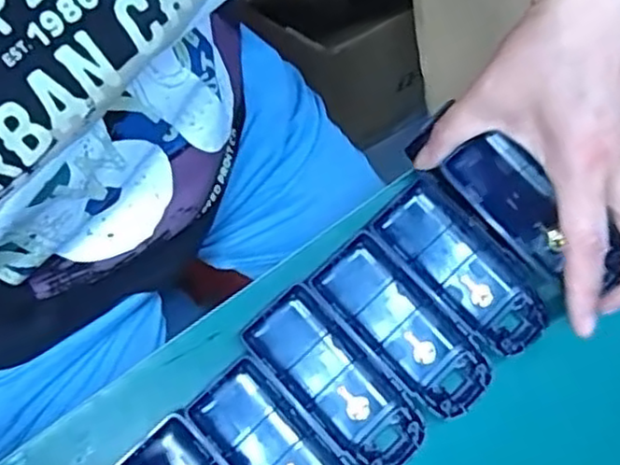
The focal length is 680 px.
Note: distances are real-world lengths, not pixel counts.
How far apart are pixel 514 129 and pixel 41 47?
225mm

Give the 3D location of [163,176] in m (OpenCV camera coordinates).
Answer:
(-0.096, -0.037, 0.443)

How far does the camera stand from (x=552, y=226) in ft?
1.214

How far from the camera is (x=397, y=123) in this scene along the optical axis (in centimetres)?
108.7

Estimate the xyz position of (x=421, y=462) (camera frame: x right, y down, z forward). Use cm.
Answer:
(6.0, 12.3, 36.8)

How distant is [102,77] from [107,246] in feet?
0.577

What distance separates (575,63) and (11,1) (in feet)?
0.809

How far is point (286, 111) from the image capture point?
0.548 m

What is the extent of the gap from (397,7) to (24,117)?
478 millimetres

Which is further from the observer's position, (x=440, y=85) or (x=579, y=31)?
(x=440, y=85)

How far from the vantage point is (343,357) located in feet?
1.211

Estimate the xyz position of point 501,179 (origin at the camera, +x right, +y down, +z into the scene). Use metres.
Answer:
(0.106, -0.029, 0.382)

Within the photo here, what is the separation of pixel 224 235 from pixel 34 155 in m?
0.306

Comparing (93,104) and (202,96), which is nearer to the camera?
(93,104)

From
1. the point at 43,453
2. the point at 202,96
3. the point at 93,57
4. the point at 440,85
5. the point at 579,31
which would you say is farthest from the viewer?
the point at 440,85

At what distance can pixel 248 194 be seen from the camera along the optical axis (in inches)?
21.80

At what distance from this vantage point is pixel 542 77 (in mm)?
330

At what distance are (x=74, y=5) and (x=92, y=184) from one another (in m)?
0.136

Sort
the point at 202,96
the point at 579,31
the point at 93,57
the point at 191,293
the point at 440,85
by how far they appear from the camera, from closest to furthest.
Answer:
1. the point at 93,57
2. the point at 579,31
3. the point at 202,96
4. the point at 440,85
5. the point at 191,293

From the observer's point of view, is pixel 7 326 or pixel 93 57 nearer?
pixel 93 57

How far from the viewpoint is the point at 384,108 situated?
1018 mm

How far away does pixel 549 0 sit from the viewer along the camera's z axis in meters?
0.324

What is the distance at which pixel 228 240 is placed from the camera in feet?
1.912
